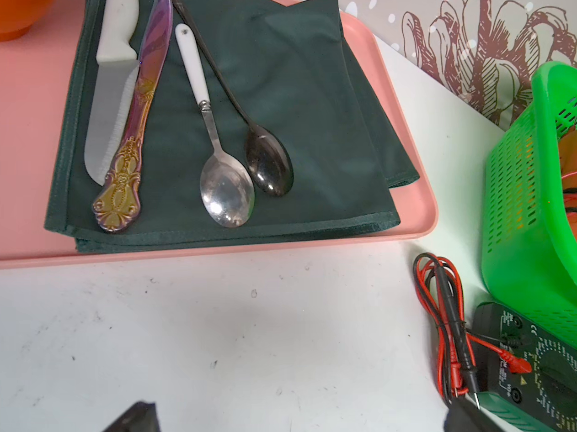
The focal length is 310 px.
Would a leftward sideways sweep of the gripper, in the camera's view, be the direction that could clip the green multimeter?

no

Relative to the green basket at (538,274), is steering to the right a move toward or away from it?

toward

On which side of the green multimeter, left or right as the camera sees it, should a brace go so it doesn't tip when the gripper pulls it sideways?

left

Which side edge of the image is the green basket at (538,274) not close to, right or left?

left

